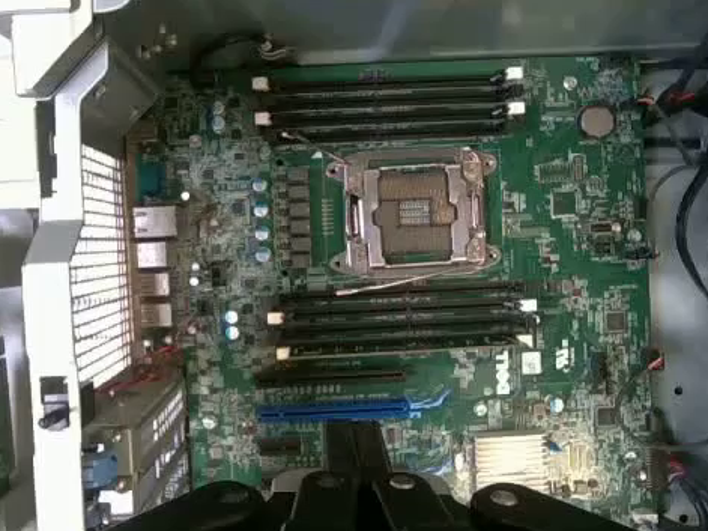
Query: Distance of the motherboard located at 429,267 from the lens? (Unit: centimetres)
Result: ~36.0 cm
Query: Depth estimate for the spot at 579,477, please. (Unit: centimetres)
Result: ~37.5 cm
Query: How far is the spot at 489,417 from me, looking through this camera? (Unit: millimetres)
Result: ~369 mm
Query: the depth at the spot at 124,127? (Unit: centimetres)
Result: ~28.6 cm
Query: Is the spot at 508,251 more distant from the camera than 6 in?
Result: yes
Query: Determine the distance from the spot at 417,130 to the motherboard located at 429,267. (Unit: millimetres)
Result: ~82 mm
